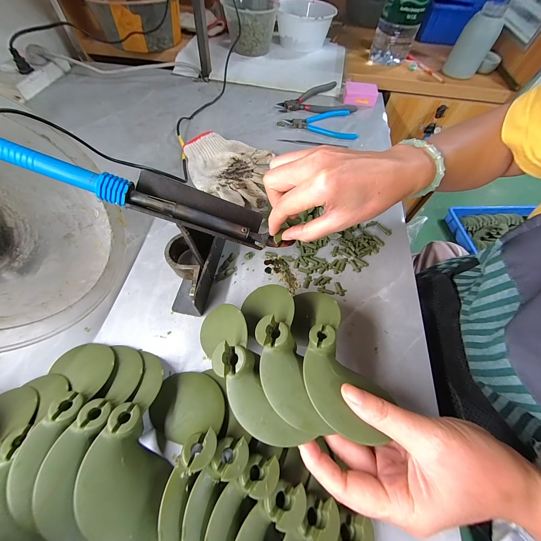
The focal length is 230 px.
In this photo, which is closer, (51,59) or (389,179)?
(389,179)

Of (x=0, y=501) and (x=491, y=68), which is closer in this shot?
(x=0, y=501)

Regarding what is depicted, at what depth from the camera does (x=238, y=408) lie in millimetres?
180

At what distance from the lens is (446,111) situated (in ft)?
2.074

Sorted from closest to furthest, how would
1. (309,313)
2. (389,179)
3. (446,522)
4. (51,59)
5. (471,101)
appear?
(446,522) < (389,179) < (309,313) < (51,59) < (471,101)

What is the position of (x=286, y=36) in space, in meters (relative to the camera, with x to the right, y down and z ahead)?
(0.044, -0.653, 0.639)

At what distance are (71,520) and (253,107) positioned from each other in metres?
0.667

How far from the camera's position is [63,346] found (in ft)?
0.846

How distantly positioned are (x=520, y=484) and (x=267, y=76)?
0.777m

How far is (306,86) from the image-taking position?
569 millimetres

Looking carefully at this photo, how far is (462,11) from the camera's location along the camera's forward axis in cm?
65.8

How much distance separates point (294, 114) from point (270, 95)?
10.4cm

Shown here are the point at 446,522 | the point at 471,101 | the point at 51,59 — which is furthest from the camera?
the point at 471,101

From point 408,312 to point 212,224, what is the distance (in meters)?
0.264

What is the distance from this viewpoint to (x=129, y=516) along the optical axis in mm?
164

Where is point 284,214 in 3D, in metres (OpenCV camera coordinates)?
(0.014, -0.054, 0.221)

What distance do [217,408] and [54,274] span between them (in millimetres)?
242

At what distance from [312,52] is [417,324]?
78.3 cm

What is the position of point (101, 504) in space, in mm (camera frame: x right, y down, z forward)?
(-119, 165, 161)

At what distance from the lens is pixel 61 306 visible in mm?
237

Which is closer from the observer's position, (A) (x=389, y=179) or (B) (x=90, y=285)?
(A) (x=389, y=179)

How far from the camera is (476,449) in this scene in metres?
0.147

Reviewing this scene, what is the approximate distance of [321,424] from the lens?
0.570ft
